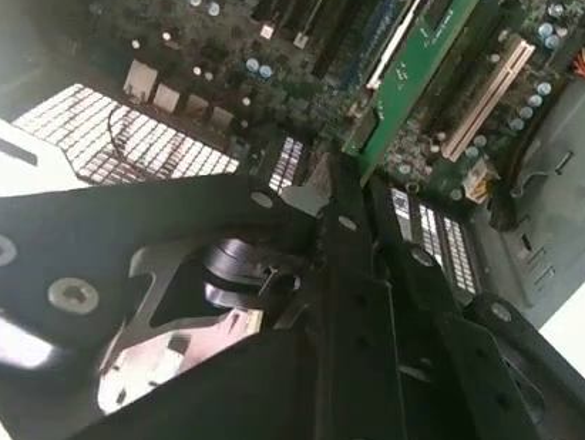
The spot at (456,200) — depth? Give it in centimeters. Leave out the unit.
39.6

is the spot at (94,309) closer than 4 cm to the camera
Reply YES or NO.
NO

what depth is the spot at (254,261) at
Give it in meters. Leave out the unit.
0.115

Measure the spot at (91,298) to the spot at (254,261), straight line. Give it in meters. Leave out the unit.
0.042

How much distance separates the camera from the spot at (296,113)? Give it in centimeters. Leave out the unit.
38.2

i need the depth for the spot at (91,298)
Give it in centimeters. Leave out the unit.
7.8

